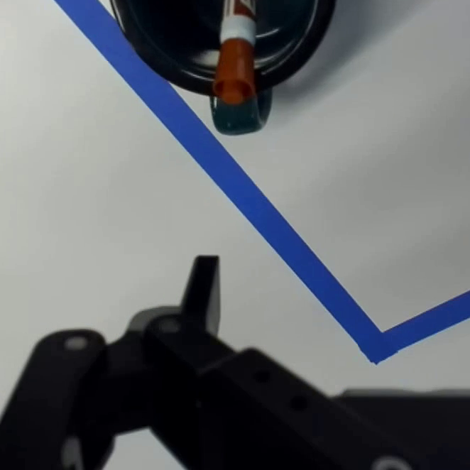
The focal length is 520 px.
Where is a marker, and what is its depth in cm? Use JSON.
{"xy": [235, 74], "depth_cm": 23.1}
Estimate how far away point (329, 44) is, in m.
0.320
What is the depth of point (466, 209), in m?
0.362
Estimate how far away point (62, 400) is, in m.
0.091
